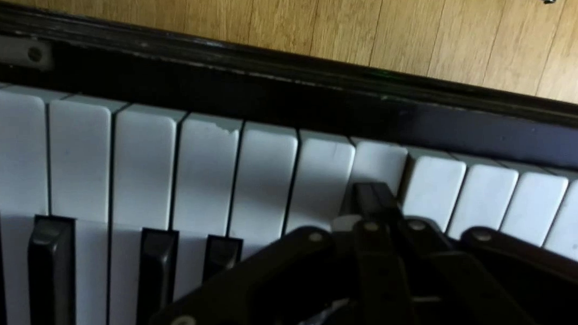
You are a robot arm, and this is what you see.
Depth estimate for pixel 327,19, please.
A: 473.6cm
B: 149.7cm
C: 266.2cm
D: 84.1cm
D: 84.1cm
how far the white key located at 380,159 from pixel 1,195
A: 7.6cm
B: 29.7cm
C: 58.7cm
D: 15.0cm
D: 15.0cm
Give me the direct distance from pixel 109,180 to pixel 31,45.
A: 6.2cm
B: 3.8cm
A: 6.2cm
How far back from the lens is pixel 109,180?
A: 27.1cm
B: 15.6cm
B: 15.6cm
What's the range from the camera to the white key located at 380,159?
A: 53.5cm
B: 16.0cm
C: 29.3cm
B: 16.0cm
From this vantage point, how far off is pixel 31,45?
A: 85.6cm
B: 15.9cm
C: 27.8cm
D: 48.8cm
B: 15.9cm
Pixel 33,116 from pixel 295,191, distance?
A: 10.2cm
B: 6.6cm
A: 10.2cm
